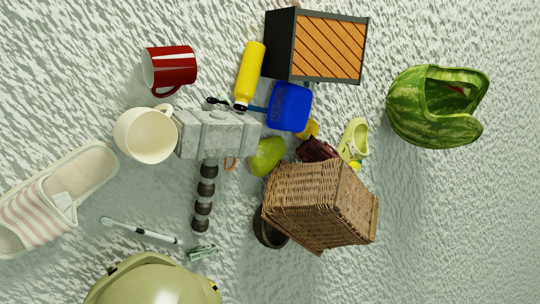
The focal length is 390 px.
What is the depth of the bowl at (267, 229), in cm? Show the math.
Edges: (255, 211), (284, 245)
Actual span ≈ 11.1 cm
Apparent span = sqrt((284 - 255)^2 + (245 - 211)^2) = 45 px
Distance from the camera = focal length * actual span / apparent span = 390 * 11.1 / 45 = 96.2 cm
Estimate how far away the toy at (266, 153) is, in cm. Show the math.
Edges: (281, 136), (252, 173)
Actual span ≈ 11.0 cm
Apparent span = sqrt((281 - 252)^2 + (173 - 136)^2) = 47 px
Distance from the camera = focal length * actual span / apparent span = 390 * 11.0 / 47 = 91.3 cm
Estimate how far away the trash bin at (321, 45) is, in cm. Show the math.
Edges: (263, 44), (366, 44)
Actual span ≈ 22.0 cm
Apparent span = 366 - 263 = 103 px
Distance from the camera = focal length * actual span / apparent span = 390 * 22.0 / 103 = 83.3 cm
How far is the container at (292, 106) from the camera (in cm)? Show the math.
Edges: (294, 84), (283, 130)
Actual span ≈ 11.1 cm
Apparent span = sqrt((294 - 283)^2 + (130 - 84)^2) = 47 px
Distance from the camera = focal length * actual span / apparent span = 390 * 11.1 / 47 = 92.1 cm
